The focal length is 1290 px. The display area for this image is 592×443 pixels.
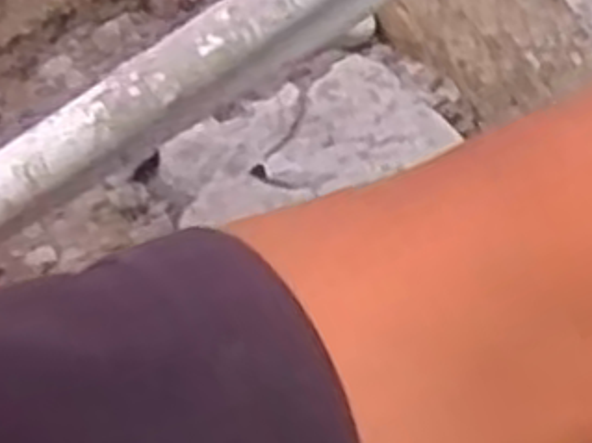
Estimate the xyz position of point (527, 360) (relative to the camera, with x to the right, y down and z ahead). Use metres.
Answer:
(0.045, 0.027, 0.247)

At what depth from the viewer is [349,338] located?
0.244m

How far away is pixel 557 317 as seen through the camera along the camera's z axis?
0.243m

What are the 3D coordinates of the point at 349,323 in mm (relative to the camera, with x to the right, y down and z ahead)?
(10, 19, 245)

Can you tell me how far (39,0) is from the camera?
1125 mm

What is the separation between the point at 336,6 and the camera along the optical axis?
27.41 inches

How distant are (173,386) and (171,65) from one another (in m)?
0.441

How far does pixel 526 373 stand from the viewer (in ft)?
0.815

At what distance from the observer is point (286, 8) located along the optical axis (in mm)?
671

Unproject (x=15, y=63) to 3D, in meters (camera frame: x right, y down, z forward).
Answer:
(-0.231, -0.132, 1.111)

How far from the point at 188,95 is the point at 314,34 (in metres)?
0.086

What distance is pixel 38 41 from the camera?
1.114 metres

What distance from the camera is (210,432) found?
0.740 ft

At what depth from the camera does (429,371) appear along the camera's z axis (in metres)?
0.247
